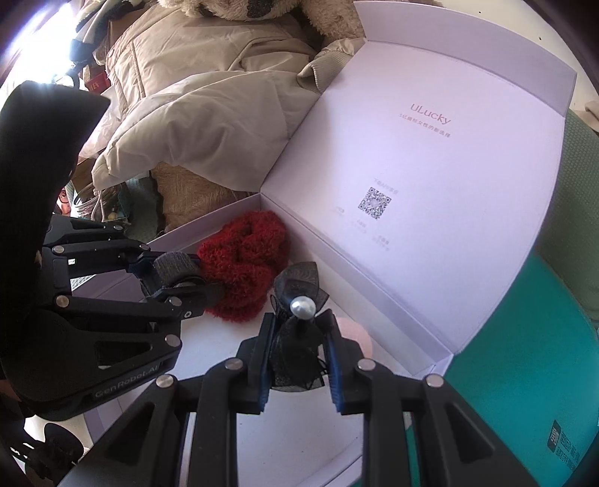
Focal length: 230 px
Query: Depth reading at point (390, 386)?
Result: Maybe 6.3 cm.
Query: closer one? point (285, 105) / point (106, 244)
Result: Point (106, 244), I think.
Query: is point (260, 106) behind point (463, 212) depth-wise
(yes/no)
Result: Yes.
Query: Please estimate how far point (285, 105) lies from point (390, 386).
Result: Around 22.7 cm.
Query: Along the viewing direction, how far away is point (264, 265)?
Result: 18.3 cm from the camera.
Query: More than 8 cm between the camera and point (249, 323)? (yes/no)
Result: Yes.
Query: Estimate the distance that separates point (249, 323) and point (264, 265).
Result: Straight line: 5.2 cm.
